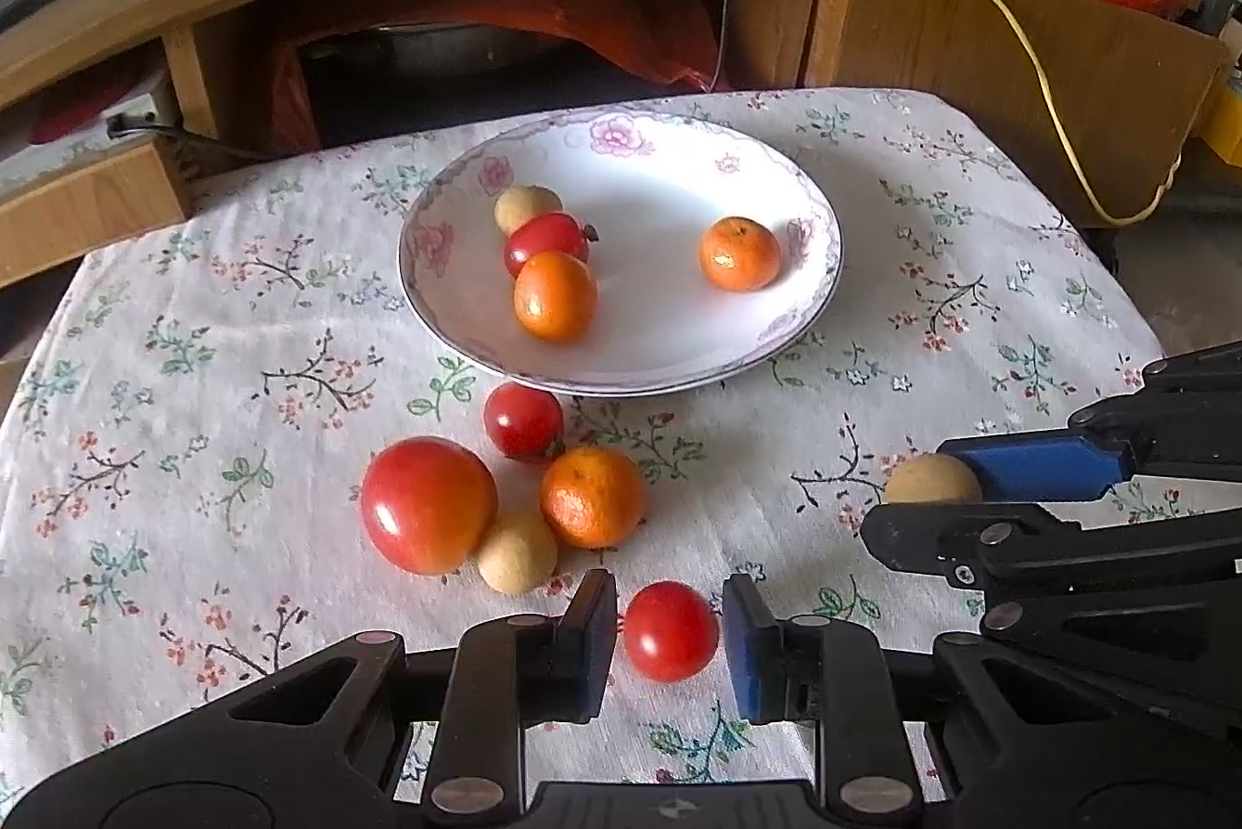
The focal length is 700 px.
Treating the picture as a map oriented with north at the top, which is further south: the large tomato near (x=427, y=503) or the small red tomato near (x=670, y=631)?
The small red tomato
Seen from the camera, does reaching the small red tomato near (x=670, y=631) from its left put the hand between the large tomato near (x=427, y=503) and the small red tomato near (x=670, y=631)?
Yes
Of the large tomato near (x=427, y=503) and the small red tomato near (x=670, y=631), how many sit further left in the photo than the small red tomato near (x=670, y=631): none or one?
One
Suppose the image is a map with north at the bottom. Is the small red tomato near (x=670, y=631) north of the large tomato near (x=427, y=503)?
Yes
